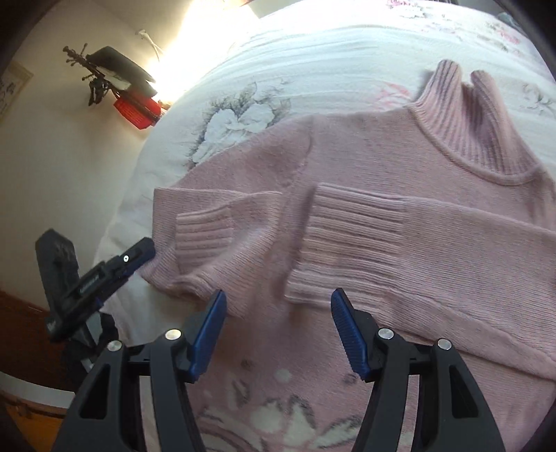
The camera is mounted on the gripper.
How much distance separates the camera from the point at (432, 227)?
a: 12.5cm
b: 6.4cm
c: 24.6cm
a: 12.5cm
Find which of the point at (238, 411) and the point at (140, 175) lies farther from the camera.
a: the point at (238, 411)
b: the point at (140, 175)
b: the point at (140, 175)
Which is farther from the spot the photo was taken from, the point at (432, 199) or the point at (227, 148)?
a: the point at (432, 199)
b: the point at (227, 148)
b: the point at (227, 148)
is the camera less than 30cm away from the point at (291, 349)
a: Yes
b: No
a: Yes
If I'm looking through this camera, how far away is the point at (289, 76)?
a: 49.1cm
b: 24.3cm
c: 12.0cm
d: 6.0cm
b: 24.3cm
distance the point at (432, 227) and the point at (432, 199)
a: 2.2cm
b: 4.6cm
a: 2.2cm
